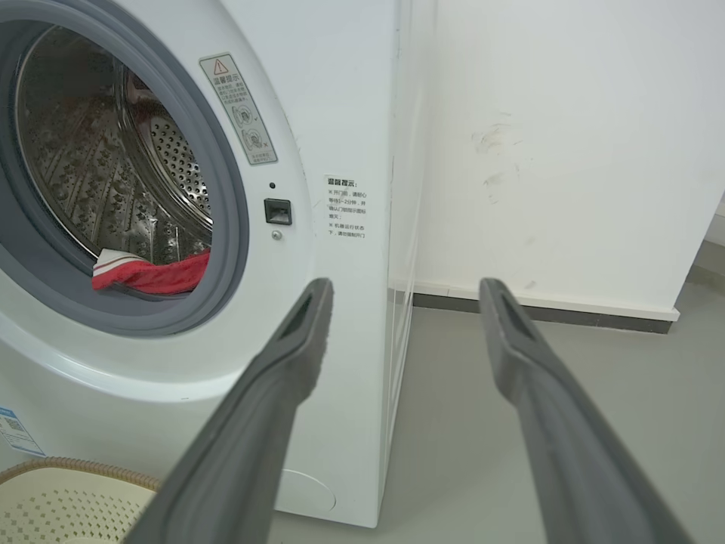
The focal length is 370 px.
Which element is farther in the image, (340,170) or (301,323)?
(340,170)

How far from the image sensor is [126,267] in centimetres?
45.6

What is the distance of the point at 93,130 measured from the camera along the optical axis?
0.677m

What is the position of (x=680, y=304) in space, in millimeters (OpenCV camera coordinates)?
(953, 97, 1013)

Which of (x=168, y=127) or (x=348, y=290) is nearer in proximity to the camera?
(x=348, y=290)

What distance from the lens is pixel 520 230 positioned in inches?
34.17

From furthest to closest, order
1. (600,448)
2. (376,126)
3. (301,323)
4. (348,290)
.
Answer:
(348,290)
(376,126)
(301,323)
(600,448)

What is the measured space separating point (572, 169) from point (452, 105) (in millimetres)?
299

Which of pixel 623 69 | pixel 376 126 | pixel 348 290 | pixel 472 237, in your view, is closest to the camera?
pixel 376 126

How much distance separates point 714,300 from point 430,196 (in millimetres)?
973

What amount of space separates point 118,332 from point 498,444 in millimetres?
617

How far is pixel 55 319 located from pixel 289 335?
513mm

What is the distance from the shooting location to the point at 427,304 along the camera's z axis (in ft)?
3.392

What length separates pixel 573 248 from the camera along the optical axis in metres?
0.853

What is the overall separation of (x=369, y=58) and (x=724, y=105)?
832mm

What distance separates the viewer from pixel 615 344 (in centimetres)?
87.2

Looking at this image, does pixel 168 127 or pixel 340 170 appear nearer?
pixel 340 170

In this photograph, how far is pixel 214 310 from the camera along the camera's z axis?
40.3 centimetres

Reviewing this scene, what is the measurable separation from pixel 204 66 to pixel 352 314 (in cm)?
22.6

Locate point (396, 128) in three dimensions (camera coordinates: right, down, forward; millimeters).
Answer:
(24, -103, 264)

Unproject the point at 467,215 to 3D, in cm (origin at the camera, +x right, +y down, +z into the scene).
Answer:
(25.6, -13.9, 89.0)

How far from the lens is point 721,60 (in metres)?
0.603

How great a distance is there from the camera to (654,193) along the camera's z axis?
0.747 m
